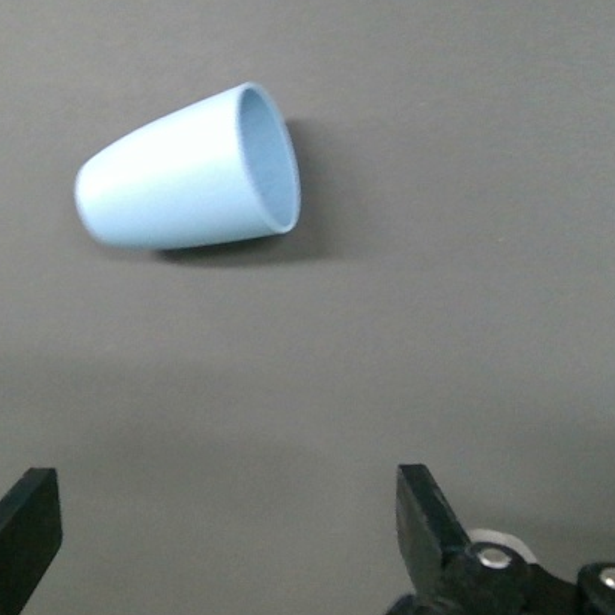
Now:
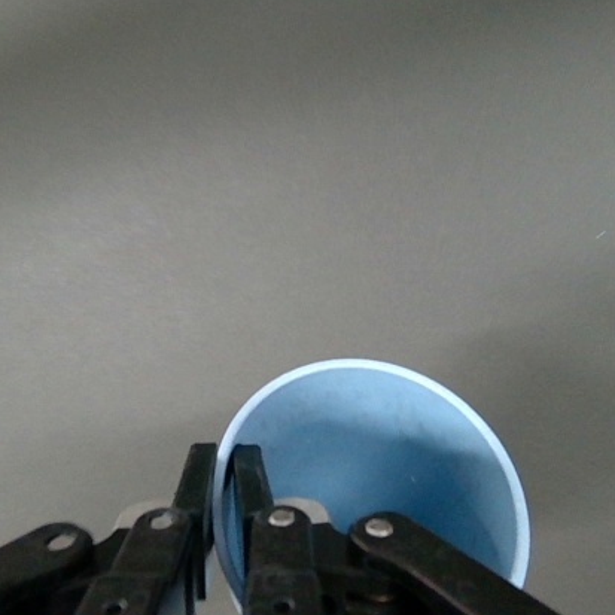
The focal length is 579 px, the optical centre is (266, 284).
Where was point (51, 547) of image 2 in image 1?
on the gripper
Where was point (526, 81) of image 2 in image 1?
out of view
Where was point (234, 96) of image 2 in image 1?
out of view
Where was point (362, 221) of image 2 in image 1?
out of view
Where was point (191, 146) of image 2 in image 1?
out of view
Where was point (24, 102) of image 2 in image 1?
out of view
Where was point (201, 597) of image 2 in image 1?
on the gripper
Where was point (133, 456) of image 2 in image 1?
out of view
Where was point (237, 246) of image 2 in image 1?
out of view
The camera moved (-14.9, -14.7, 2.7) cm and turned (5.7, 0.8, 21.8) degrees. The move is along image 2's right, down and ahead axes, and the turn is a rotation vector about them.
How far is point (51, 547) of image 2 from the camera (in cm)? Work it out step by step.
Same point in image 1: it moves with the camera, so can't triangulate
Depth by eye ≈ 10.8 cm
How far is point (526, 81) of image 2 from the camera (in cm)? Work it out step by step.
Same point in image 1: out of view, so can't triangulate
Depth by eye ≈ 29.7 cm
